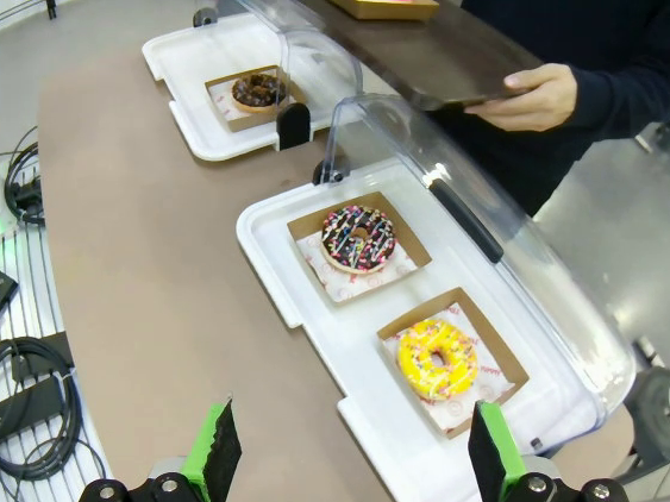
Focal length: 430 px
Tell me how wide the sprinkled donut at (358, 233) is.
About 9.1 cm.
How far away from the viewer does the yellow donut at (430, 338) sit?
About 46.7 cm.
